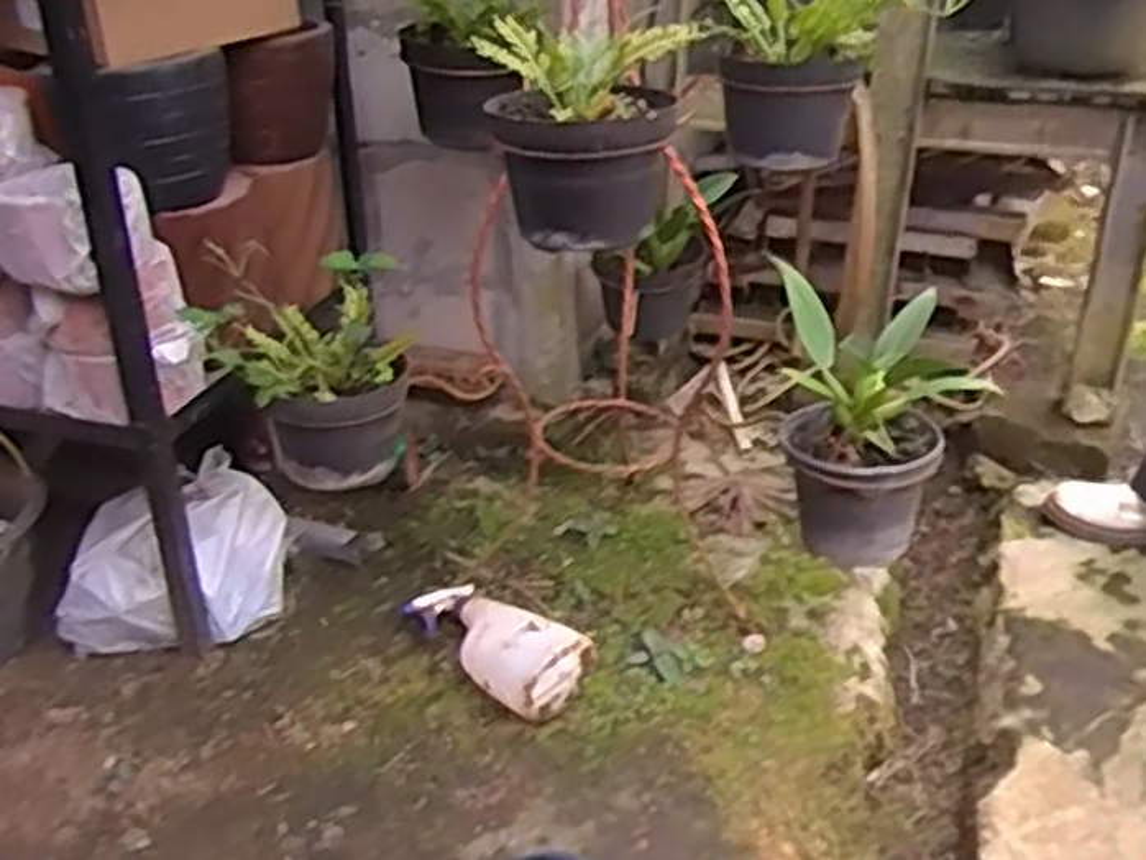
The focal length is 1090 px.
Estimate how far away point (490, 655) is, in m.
1.290
